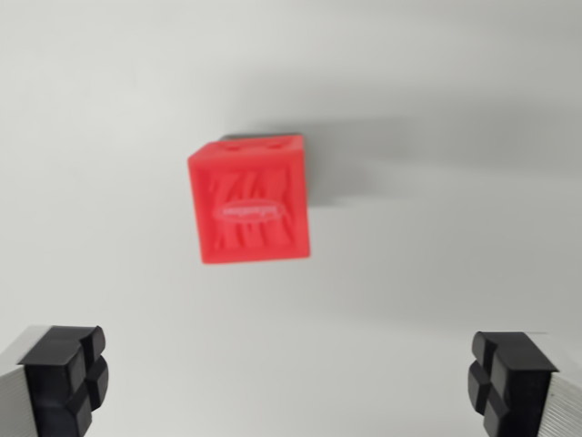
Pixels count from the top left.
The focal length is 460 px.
At what distance from the camera does the surface at (245, 35) appear (cm)?
Answer: Approx. 30cm.
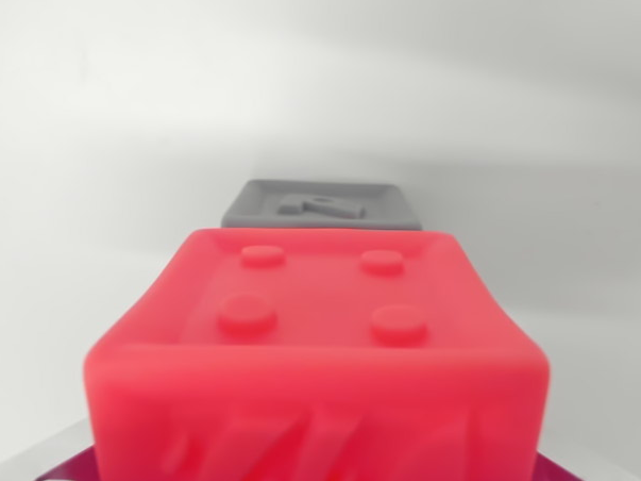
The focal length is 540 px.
At what distance from the camera does the surface at (470, 104) appear (cm)?
Answer: Approx. 18cm.
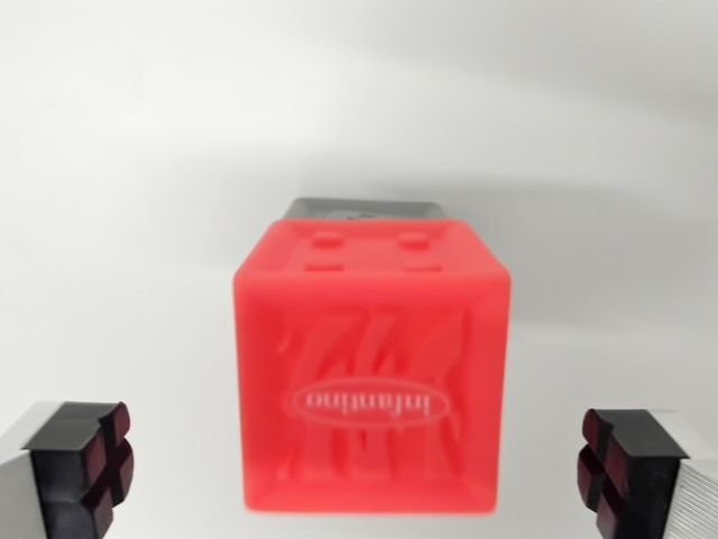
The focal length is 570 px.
At what distance from the camera does the surface at (461, 316) appear (cm)?
Answer: Approx. 11cm.
